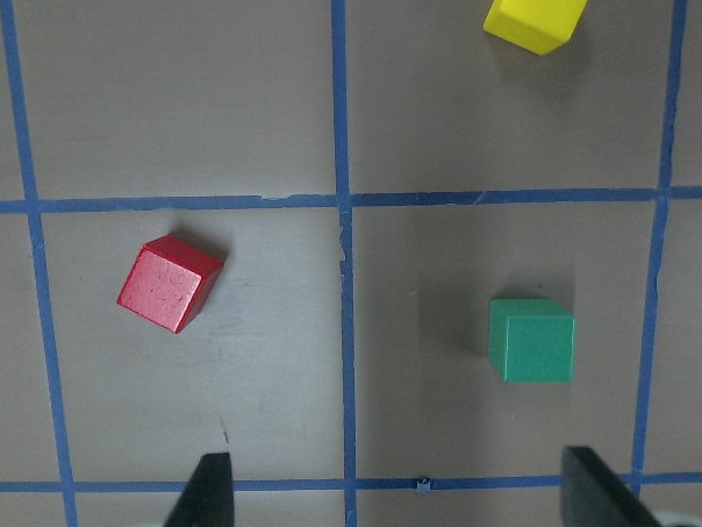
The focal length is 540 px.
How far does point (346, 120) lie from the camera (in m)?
0.400

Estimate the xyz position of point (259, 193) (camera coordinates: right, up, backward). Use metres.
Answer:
(-0.069, 0.053, -0.411)

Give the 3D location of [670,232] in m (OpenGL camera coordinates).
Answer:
(0.245, 0.024, -0.413)

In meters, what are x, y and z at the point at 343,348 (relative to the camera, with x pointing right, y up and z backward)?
(-0.006, -0.068, -0.432)

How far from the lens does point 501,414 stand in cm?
44.0

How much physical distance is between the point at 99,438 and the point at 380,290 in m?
0.265

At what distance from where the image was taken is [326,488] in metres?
0.453

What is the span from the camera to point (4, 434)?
1.467 ft

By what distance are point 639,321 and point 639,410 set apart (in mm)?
75

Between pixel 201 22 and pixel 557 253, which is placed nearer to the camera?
pixel 201 22

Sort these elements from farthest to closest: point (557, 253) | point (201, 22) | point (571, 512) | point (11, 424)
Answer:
point (11, 424), point (557, 253), point (201, 22), point (571, 512)

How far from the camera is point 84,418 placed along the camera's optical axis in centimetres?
44.4

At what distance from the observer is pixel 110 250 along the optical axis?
41.9 cm

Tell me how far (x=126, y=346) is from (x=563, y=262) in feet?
1.155

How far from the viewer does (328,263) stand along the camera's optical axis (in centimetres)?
42.0

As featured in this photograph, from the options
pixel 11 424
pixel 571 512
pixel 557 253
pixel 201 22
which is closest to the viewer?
pixel 571 512

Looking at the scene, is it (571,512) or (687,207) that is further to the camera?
(687,207)

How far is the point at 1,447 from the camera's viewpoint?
0.449m

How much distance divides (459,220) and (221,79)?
0.674 feet

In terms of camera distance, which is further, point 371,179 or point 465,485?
point 465,485

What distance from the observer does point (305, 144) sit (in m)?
0.403

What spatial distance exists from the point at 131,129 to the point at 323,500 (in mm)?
336

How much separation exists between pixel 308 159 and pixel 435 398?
215mm
